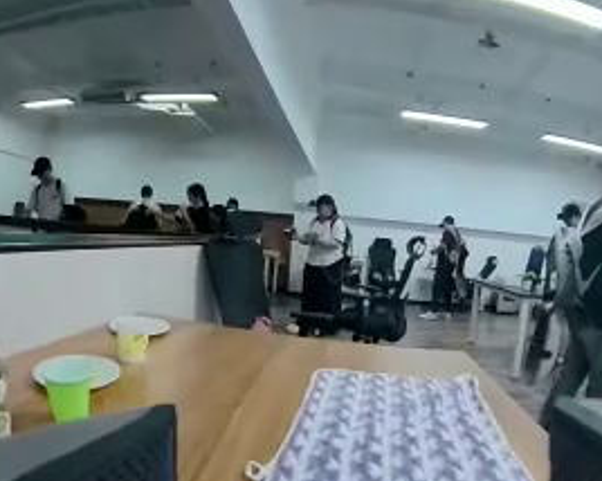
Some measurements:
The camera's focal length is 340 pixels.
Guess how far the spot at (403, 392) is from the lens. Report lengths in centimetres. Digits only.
61.3

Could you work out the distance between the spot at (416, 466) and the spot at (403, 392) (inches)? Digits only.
9.3

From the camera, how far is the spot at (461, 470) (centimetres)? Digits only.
36.3

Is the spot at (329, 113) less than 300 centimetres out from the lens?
No.

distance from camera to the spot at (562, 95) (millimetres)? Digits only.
3715

